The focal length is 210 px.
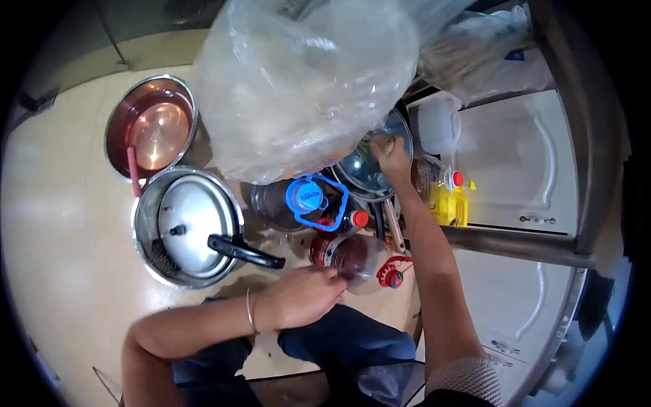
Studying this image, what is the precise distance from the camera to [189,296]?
0.54 metres

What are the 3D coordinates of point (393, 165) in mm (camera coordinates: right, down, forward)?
(147, -86, 387)

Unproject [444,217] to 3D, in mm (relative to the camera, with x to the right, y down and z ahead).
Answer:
(434, 31, 627)

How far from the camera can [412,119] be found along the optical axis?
0.71m

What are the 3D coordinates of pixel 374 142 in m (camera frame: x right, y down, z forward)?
(0.125, -0.150, 0.441)

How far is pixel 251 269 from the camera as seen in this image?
606mm

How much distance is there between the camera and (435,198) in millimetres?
617

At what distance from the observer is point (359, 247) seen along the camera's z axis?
1.794ft

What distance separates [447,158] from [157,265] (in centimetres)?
105.5

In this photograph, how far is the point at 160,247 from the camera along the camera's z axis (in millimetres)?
469

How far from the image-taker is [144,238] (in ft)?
1.31

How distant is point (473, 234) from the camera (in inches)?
13.33

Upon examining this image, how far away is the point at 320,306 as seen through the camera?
9.19 inches

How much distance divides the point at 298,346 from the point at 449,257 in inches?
19.42
